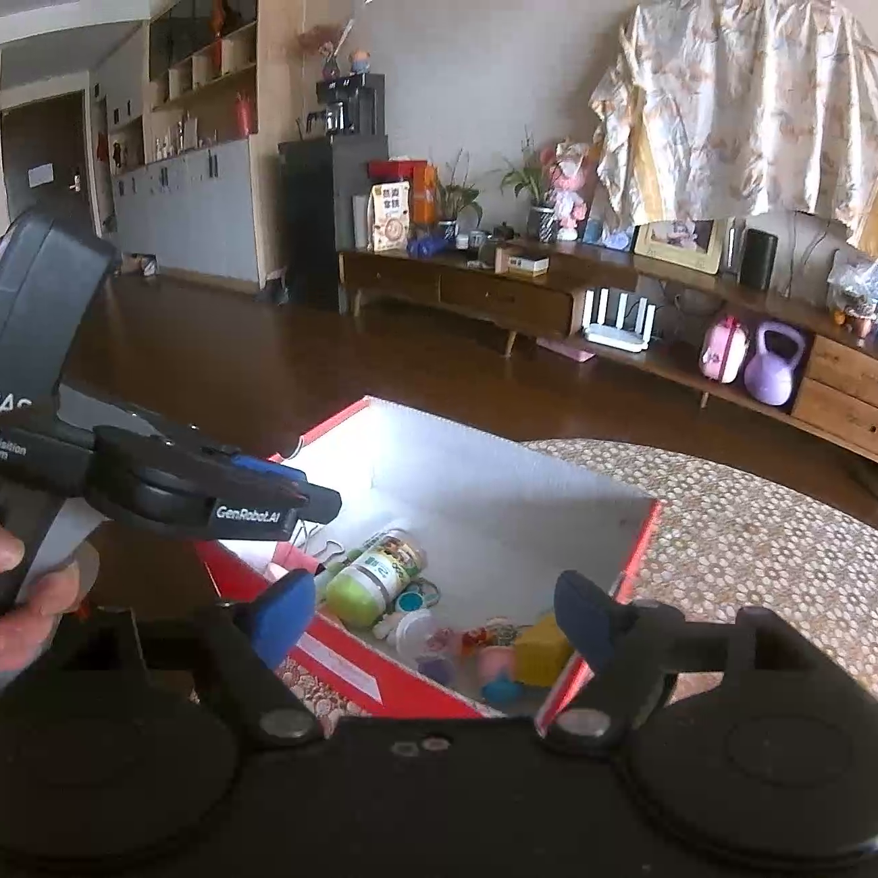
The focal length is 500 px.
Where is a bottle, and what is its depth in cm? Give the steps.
Pixel: (363, 592)
Opposite edges: (357, 558), (395, 598)
Size in pixels = √((395 − 357)² + (598 − 558)²) = 55 px
Real size ≈ 4.3 cm
Distance from the camera = focal length × real size / size in pixels = 500 × 4.3 / 55 = 39.1 cm
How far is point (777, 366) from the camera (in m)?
1.323
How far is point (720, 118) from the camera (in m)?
1.211
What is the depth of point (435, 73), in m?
1.820
